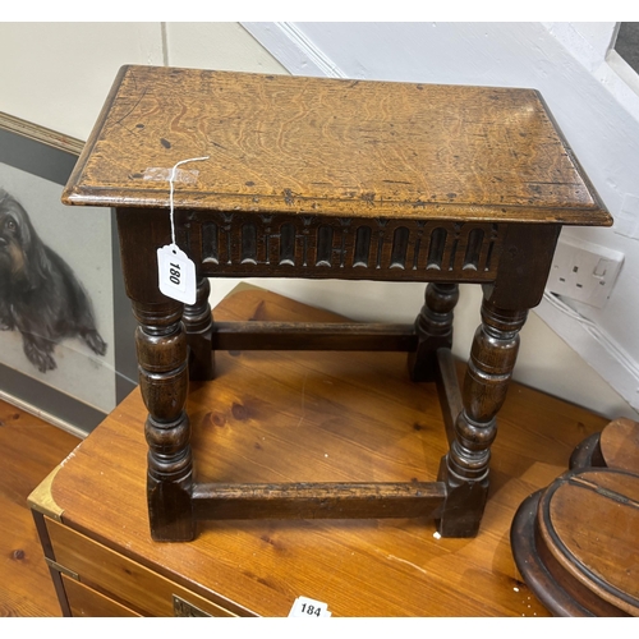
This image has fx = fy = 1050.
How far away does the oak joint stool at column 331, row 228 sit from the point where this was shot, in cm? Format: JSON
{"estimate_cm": 84.9}

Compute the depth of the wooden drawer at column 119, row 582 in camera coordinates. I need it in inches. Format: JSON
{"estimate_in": 41.5}

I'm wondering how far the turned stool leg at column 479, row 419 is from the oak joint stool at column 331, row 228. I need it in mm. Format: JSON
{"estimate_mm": 238}

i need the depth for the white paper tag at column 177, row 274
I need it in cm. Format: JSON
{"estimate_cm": 84.2}

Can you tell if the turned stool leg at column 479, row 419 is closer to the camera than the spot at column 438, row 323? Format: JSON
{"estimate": true}

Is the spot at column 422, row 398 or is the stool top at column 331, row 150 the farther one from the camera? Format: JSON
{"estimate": "spot at column 422, row 398"}

